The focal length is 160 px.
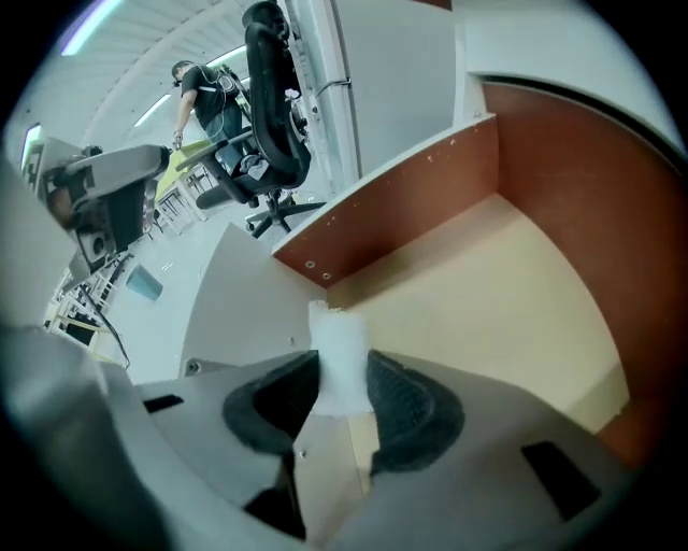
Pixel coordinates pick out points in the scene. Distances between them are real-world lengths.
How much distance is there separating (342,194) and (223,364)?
0.165 m

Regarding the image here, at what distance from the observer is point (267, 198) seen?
0.858m

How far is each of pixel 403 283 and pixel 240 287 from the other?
0.165m

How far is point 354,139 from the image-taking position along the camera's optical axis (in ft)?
1.281

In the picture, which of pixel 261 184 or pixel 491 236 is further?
pixel 261 184

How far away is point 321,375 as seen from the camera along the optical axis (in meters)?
0.106

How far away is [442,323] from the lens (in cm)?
14.0

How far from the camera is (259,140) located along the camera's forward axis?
478 millimetres

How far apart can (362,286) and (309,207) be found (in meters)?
0.961

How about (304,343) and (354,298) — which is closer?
(304,343)

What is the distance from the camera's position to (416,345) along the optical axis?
14.5 centimetres

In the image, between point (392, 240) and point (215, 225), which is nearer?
point (392, 240)

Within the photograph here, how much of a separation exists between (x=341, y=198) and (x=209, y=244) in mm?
1690

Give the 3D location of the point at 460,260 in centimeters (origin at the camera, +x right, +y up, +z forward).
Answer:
(12.4, 1.4, 15.1)

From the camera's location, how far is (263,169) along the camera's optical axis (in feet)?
1.798

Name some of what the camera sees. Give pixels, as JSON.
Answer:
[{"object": "open drawer", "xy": [504, 302]}]

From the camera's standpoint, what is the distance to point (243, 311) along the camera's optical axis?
0.379 feet

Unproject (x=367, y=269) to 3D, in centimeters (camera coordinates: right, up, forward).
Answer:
(3.1, 0.7, 21.6)
